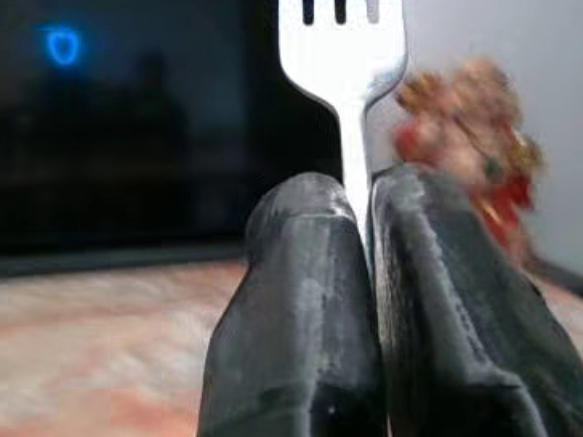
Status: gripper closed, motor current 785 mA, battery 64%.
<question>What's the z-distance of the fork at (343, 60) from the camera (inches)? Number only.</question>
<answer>4.5</answer>
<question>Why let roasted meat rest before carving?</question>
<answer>Resting helps the meat keep its juices when it's cut.</answer>
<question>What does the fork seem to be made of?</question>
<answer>Shiny metal</answer>
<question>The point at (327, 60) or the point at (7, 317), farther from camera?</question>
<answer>point at (7, 317)</answer>
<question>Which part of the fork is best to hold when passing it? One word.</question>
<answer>Handle</answer>
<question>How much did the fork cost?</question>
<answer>I can't tell the fork's price from a photo.</answer>
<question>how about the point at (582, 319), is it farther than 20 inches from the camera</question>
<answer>Yes</answer>
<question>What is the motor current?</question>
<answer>785 mA</answer>
